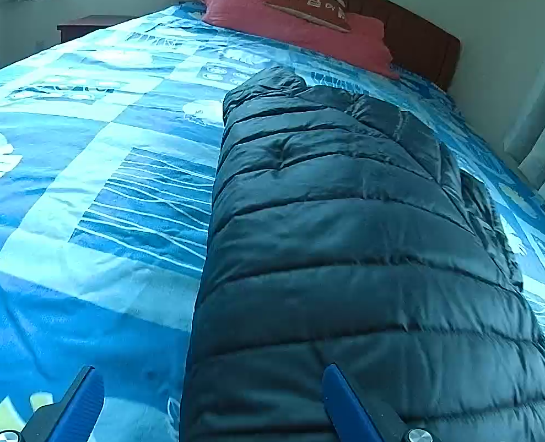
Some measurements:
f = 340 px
What distance is the spot at pixel (347, 11) from the camera at, in centimetres? No need to be exact. Number only.
140
In this picture, how far from the camera is the folded puffer jacket at (352, 288), in centimetres? No need to be exact. Number only.
13
Kindly provide the distance between the spot at pixel (306, 192) and the bed at (0, 244). Report lengths in centimetres. No need to be exact. Number only.
20
Which one is deeper in the image, the spot at pixel (291, 112) or the bed at (0, 244)?
spot at pixel (291, 112)
Which is the closer of the two, the spot at pixel (360, 292) or the spot at pixel (306, 192)?
spot at pixel (360, 292)
Say which is more distant from the camera: the spot at pixel (301, 114) or the spot at pixel (414, 46).
spot at pixel (414, 46)
